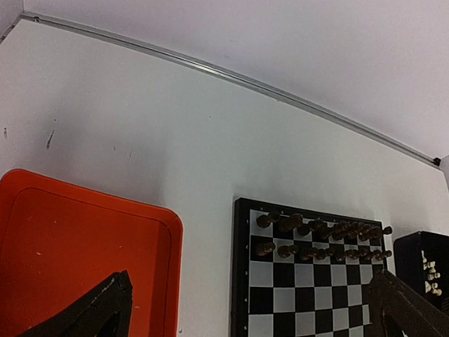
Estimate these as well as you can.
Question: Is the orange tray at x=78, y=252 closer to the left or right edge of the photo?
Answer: left

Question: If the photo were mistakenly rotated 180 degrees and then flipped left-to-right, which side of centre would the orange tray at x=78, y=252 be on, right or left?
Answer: left

